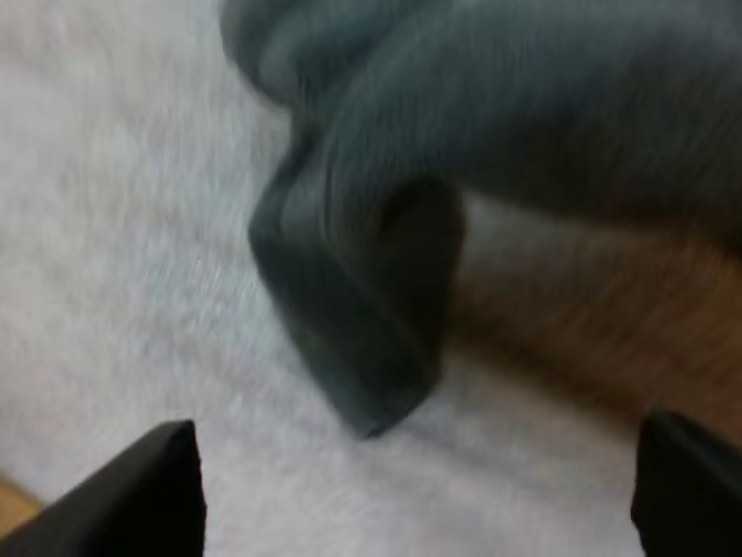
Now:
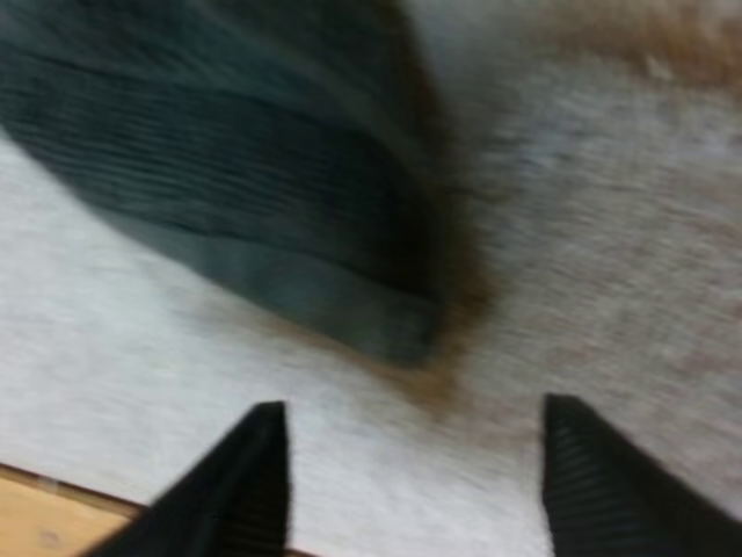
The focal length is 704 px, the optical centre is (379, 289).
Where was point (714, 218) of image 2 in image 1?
out of view
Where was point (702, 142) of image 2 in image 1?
out of view
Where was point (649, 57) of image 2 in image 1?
out of view
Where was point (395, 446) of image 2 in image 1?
out of view
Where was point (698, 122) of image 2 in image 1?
out of view
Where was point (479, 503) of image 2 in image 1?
out of view
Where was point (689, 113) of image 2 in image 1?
out of view
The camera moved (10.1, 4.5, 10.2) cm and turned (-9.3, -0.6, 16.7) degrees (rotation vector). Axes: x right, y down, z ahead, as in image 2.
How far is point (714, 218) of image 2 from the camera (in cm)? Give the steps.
Same point in image 1: out of view, so can't triangulate
Depth by eye: about 12.9 cm
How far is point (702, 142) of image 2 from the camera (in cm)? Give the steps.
Same point in image 1: out of view, so can't triangulate
Depth by eye: about 12.5 cm
